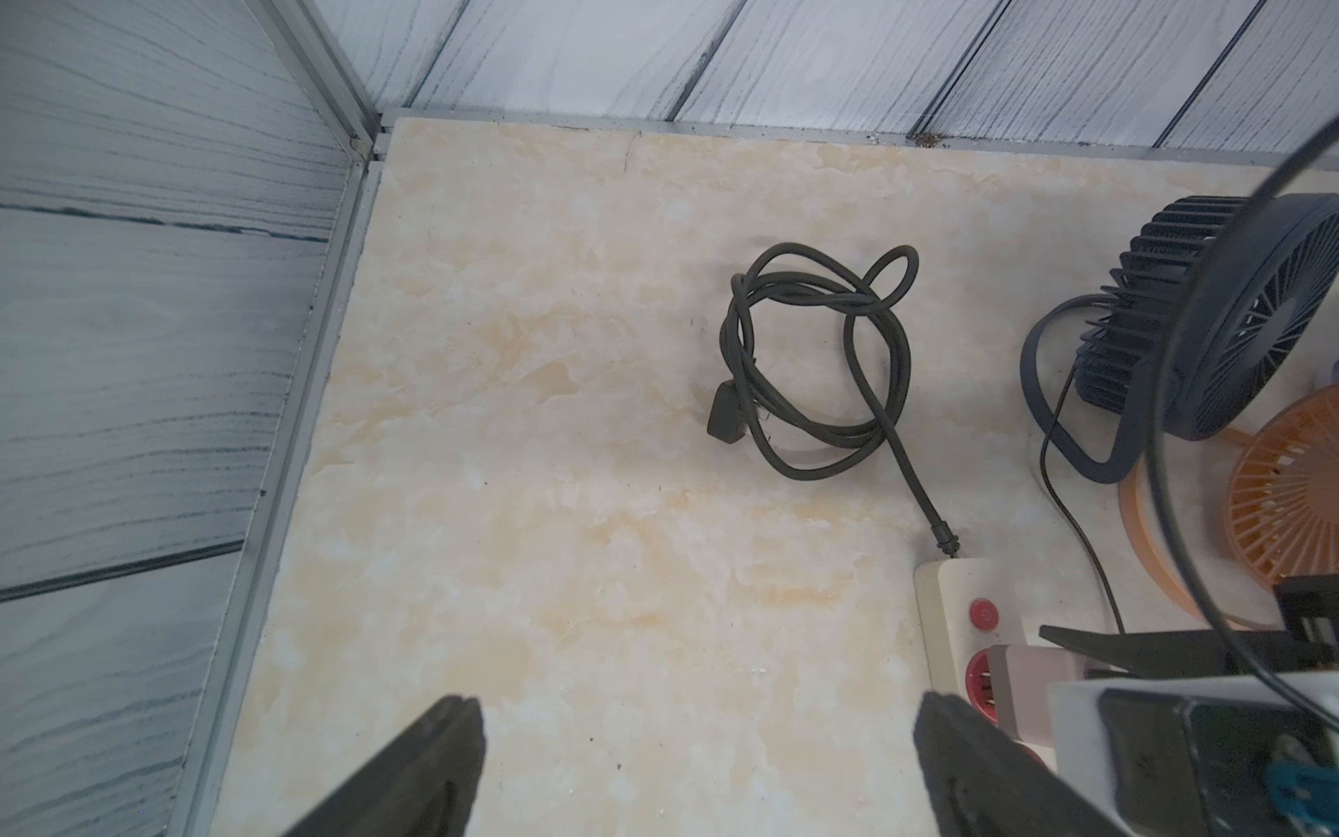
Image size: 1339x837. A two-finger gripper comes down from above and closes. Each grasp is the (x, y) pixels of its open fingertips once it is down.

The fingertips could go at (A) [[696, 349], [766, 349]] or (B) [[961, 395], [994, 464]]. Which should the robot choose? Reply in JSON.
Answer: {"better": "A", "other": "misses"}

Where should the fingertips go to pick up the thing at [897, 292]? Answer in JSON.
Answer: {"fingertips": [[814, 379], [930, 387]]}

